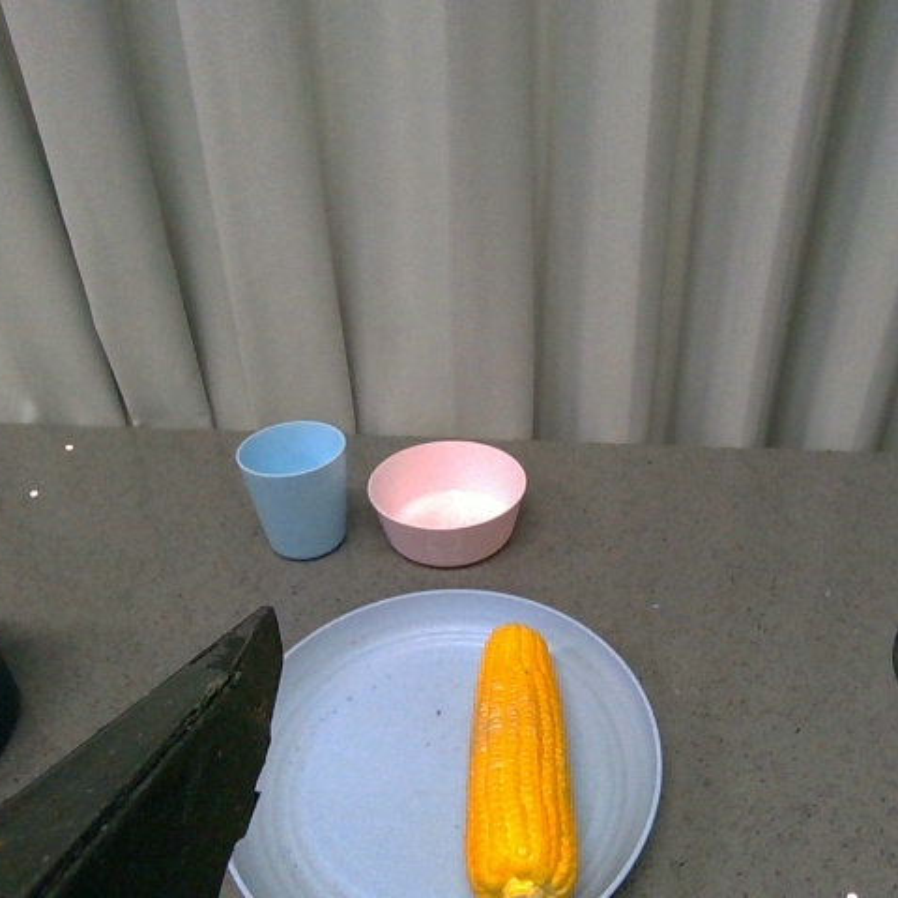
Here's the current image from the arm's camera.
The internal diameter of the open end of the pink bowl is 0.109 meters.
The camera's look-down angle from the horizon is 30°.
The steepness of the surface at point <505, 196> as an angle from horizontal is 90°.
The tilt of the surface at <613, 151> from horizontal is 89°.
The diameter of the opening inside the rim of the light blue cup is 0.068 meters.
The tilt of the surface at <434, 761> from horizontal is 2°.
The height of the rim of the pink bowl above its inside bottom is 0.044 meters.
